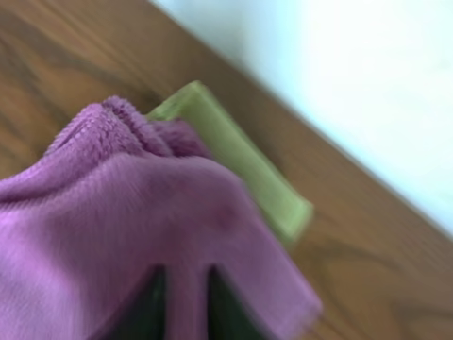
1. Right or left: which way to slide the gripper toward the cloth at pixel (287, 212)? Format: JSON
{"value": "right"}
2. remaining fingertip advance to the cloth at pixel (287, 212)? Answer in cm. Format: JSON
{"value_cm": 9}
